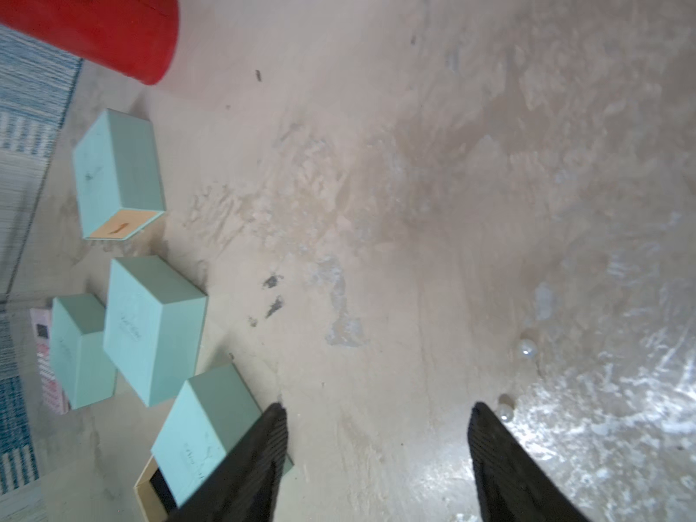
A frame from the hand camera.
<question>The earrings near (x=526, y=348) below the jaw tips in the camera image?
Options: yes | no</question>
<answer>no</answer>
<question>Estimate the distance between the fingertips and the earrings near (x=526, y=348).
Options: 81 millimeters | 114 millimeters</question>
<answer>81 millimeters</answer>
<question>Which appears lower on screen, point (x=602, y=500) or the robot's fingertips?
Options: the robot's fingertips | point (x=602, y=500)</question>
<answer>point (x=602, y=500)</answer>
